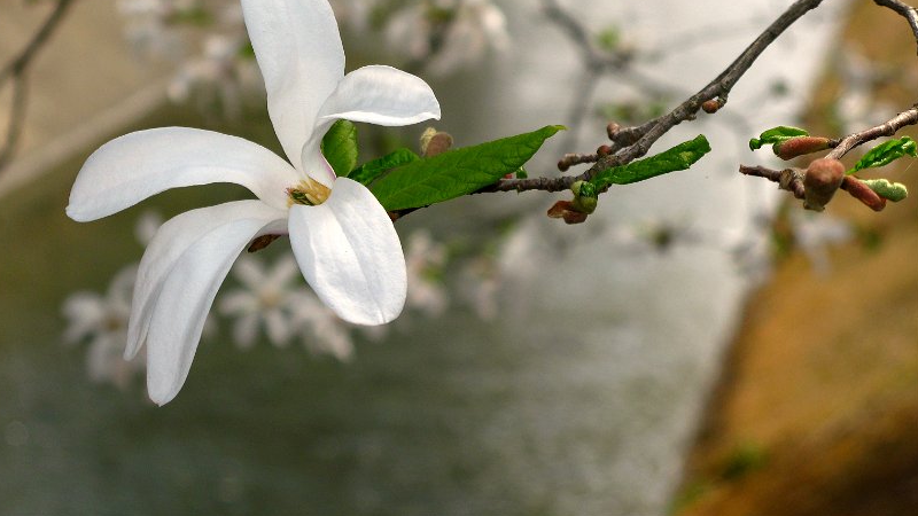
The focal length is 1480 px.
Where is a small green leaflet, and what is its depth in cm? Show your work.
Position in the image: (457, 171)
Endpoints: (376, 198), (562, 127)
Apparent span = √((562 − 376)² + (198 − 127)²) = 199 px
Actual span ≈ 4.1 cm
Depth = focal length × actual span / apparent span = 1480 × 4.1 / 199 = 30.5 cm
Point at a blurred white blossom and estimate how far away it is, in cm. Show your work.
Position in the image: (104, 329)
Endpoints: (111, 383), (113, 278)
Apparent span = √((113 − 111)² + (383 − 278)²) = 105 px
Actual span ≈ 7.2 cm
Depth = focal length × actual span / apparent span = 1480 × 7.2 / 105 = 101.5 cm
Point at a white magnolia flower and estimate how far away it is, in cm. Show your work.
Position in the image: (280, 185)
Endpoints: (149, 391), (339, 37)
Apparent span = √((339 − 149)² + (391 − 37)²) = 402 px
Actual span ≈ 8.6 cm
Depth = focal length × actual span / apparent span = 1480 × 8.6 / 402 = 31.7 cm
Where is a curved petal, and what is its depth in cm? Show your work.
Position in the image: (174, 169)
Endpoints: (76, 178), (282, 159)
Apparent span = √((282 − 76)² + (178 − 159)²) = 207 px
Actual span ≈ 4.5 cm
Depth = focal length × actual span / apparent span = 1480 × 4.5 / 207 = 32.2 cm
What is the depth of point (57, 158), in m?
1.448
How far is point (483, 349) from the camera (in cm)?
140.7
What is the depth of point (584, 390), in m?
1.381
